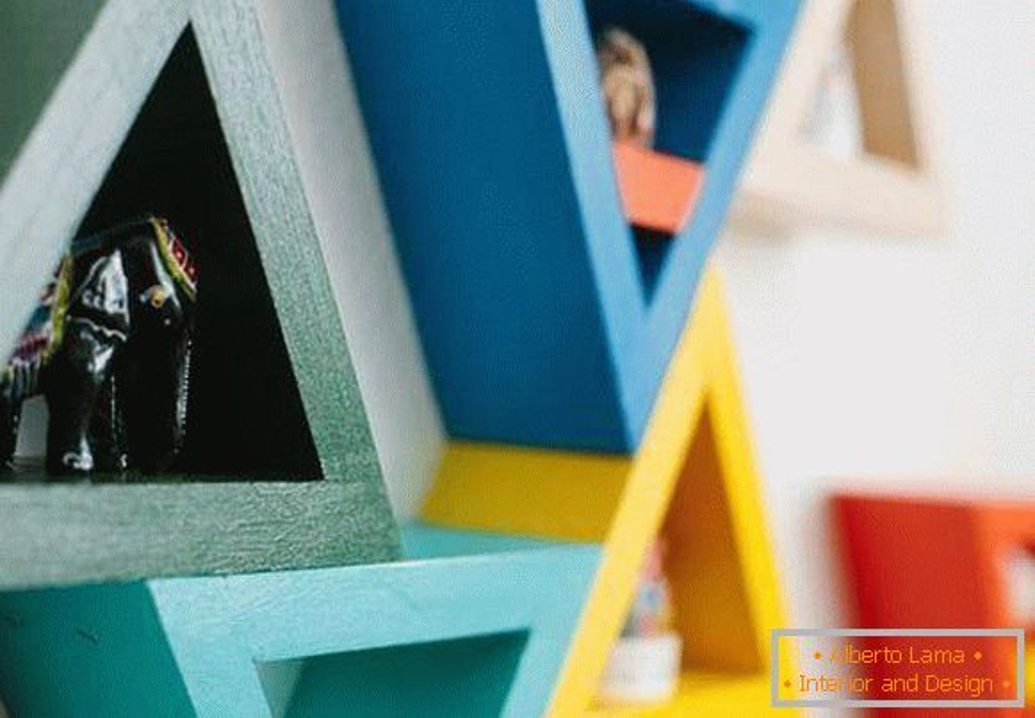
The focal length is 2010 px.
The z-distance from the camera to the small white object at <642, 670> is 106.4 centimeters.
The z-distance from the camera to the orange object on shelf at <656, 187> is 101.4 centimeters.
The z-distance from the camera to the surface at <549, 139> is 93.8 centimeters.
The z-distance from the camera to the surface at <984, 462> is 149.2 centimeters.
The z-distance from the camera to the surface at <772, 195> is 118.3 centimeters.
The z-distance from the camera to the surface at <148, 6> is 76.3 centimeters.
